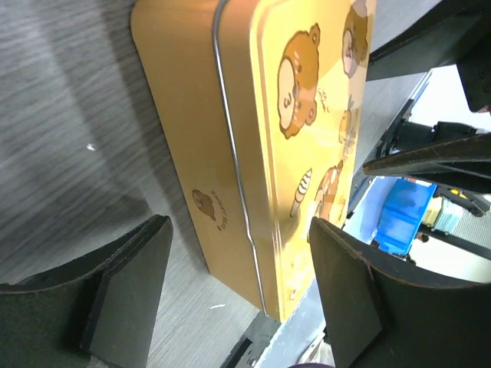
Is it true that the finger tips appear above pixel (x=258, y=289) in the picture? yes
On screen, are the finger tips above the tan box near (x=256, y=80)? no
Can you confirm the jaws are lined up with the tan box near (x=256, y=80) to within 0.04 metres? no
